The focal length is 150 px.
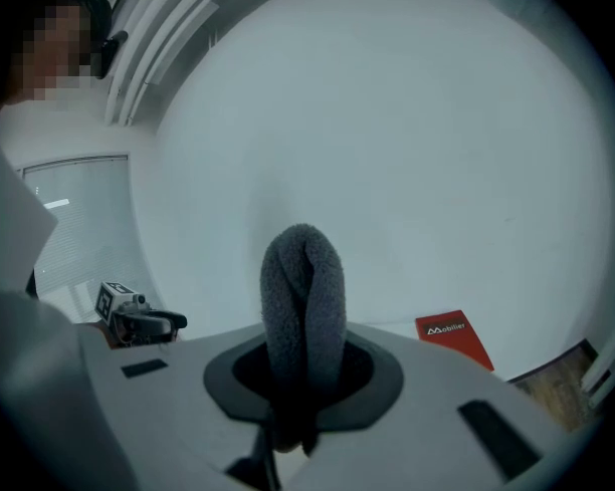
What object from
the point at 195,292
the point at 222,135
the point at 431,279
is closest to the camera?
the point at 431,279

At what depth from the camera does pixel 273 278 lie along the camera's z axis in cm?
6.3

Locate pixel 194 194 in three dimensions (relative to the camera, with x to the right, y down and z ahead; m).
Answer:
(-0.701, -0.316, 0.786)

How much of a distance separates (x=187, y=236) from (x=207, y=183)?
44.9cm

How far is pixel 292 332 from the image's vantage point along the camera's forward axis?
0.200 ft

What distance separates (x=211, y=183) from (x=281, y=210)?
0.47 metres

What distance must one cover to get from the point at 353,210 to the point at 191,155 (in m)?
1.01

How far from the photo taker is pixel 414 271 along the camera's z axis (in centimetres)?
41.9

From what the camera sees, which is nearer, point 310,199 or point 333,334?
point 333,334

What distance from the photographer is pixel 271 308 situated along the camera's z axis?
0.202ft

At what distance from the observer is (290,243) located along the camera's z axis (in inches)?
2.52

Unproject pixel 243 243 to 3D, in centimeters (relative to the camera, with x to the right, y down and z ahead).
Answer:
(-29.6, -0.9, 67.2)

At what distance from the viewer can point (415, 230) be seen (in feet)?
1.28

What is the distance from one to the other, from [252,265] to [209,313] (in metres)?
0.74

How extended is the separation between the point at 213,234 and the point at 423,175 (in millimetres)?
953

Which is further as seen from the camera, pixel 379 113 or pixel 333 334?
pixel 379 113

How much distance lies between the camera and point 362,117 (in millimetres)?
363

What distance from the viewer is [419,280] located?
41.7 centimetres

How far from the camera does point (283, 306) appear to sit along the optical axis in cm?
6.2

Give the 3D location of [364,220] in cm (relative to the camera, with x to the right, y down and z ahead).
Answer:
(17.6, -7.8, 45.1)

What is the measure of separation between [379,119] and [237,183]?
59.6 centimetres

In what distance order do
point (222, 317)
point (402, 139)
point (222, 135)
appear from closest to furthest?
point (402, 139)
point (222, 135)
point (222, 317)

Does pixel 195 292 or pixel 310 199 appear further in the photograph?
pixel 195 292
